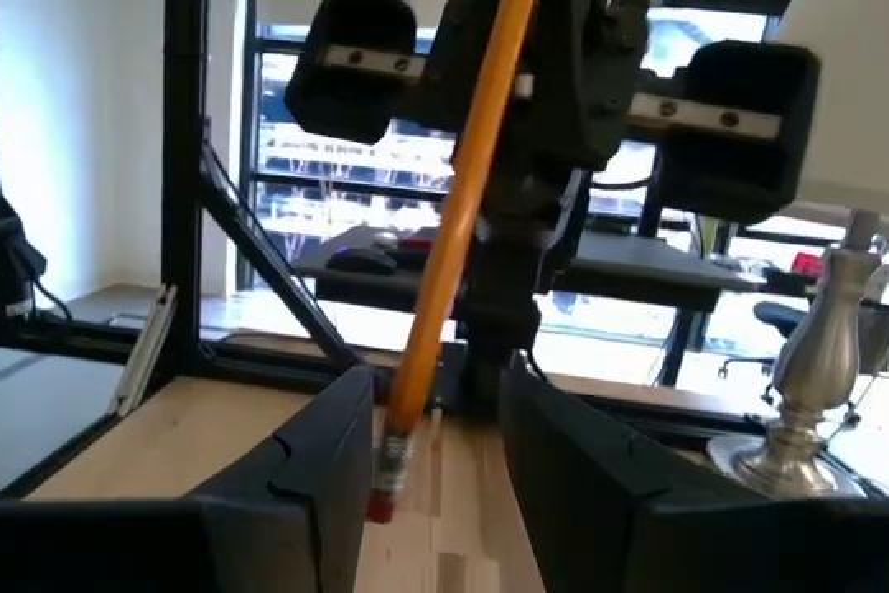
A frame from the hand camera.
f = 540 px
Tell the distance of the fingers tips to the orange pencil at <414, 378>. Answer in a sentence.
The orange pencil at <414, 378> lies roughly 0.9 centimeters from the fingertips.

